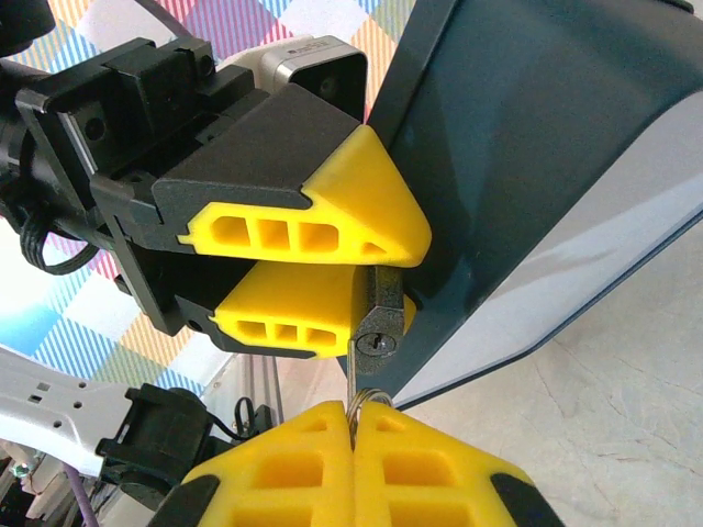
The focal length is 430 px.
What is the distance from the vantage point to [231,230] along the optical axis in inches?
4.59

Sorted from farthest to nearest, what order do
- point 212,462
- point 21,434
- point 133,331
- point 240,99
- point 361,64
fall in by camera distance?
point 133,331
point 21,434
point 361,64
point 240,99
point 212,462

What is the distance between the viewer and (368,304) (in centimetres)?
11.2

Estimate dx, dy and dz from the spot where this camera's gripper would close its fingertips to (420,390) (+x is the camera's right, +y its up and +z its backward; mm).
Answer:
(30, -18, -90)

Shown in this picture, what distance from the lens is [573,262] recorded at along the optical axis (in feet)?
0.449

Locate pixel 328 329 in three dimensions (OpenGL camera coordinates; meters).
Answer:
(-0.006, -0.021, -0.140)

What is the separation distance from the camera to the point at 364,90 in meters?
0.195

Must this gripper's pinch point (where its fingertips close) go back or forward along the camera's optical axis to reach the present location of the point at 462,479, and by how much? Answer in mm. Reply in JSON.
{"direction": "back", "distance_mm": 31}

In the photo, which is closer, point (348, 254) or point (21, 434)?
point (348, 254)

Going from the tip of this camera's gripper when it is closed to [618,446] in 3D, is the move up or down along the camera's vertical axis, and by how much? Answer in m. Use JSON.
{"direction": "down", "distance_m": 0.052}

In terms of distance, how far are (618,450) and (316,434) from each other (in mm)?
196

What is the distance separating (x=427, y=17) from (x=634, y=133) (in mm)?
63

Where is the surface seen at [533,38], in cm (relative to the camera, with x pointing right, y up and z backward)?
(4.2, 5.0, -9.5)

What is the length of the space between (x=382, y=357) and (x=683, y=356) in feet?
0.576

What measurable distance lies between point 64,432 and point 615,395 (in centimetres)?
37.4

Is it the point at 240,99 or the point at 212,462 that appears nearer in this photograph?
the point at 212,462

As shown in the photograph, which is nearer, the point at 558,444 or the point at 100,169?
the point at 100,169

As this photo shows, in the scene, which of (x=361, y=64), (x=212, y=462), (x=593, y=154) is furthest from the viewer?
(x=361, y=64)

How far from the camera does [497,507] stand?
0.182 ft

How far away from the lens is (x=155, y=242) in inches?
4.66

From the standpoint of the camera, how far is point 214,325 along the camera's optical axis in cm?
14.6

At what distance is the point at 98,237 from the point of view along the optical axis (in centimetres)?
14.2

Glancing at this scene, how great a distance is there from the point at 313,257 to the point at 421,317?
5.1cm

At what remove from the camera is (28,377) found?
1.103 feet

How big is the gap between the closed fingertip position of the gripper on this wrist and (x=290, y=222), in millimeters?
51

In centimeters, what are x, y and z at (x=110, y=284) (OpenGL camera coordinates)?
(-35.1, -3.0, -63.8)

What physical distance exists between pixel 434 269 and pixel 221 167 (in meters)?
0.071
